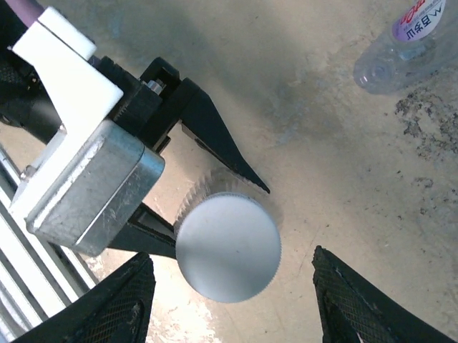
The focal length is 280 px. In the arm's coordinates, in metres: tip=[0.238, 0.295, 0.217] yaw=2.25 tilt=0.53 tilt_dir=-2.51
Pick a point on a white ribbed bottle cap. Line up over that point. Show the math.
White ribbed bottle cap: at (227, 248)
Going straight down, the gripper lands at: (233, 265)
Error right in the image ~ -0.002 m
Error up in the image ~ 0.007 m
Image right, in the arm's axes = (cos(yaw), sin(yaw)) = (cos(2.25), sin(2.25)) = (-0.628, 0.778)
Image up, in the arm's axes = (-sin(yaw), cos(yaw)) = (-0.778, -0.628)
Move = error right * image right + error up * image up = -0.002 * (-0.628, 0.778) + 0.007 * (-0.778, -0.628) = (-0.004, -0.006) m
New position = tip + move = (0.238, 0.295) + (-0.004, -0.006) = (0.234, 0.289) m
Distance to move = sqrt((-0.004)**2 + (-0.006)**2) = 0.007 m
Lined up already (within 0.02 m)? 0.007 < 0.02, so yes
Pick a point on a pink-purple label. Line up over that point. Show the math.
Pink-purple label: at (403, 39)
Going straight down, the gripper lands at: (233, 265)
Error right in the image ~ 0.135 m
Error up in the image ~ 0.137 m
Image right, in the arm's axes = (cos(yaw), sin(yaw)) = (cos(2.25), sin(2.25)) = (-0.628, 0.778)
Image up, in the arm's axes = (-sin(yaw), cos(yaw)) = (-0.778, -0.628)
Move = error right * image right + error up * image up = 0.135 * (-0.628, 0.778) + 0.137 * (-0.778, -0.628) = (-0.191, 0.019) m
New position = tip + move = (0.238, 0.295) + (-0.191, 0.019) = (0.047, 0.314) m
Distance to move = sqrt((-0.191)**2 + 0.019**2) = 0.192 m
Lined up already (within 0.02 m)? 0.192 >= 0.02, so no
